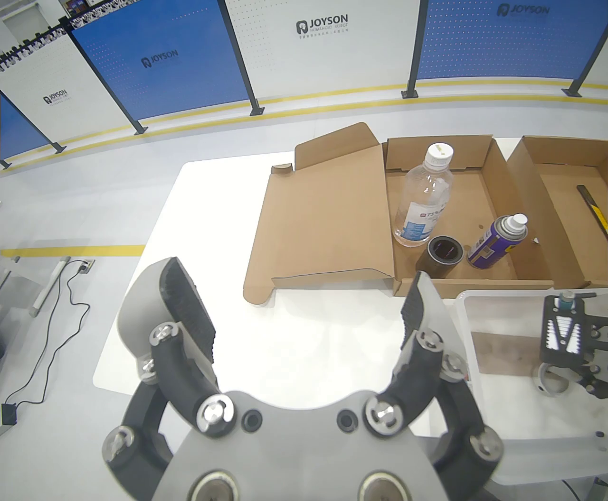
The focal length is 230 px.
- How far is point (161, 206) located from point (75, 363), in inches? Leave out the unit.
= 47.6
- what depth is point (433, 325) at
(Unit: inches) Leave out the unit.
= 3.6
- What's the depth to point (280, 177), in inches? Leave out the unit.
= 21.9
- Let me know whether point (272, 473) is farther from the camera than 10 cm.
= No
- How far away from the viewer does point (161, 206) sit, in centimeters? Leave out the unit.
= 181.4
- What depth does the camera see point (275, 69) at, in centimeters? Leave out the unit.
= 198.6
